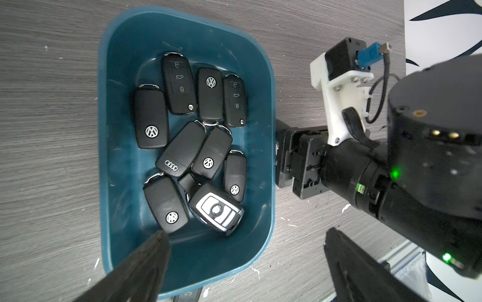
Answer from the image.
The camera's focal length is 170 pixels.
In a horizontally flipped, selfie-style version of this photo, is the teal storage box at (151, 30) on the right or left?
Right.

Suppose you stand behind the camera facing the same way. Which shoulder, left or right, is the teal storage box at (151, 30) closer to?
Left.

